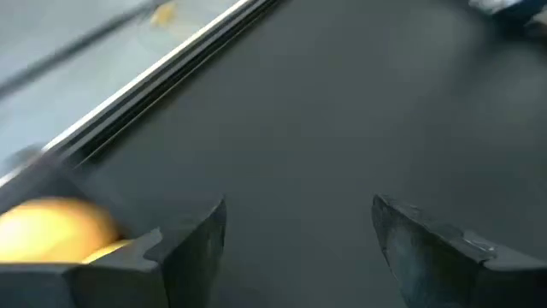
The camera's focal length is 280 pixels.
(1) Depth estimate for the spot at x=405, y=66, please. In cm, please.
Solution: 39.1
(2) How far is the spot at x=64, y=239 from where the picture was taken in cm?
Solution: 21.4
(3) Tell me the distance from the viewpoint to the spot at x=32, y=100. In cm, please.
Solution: 106.9
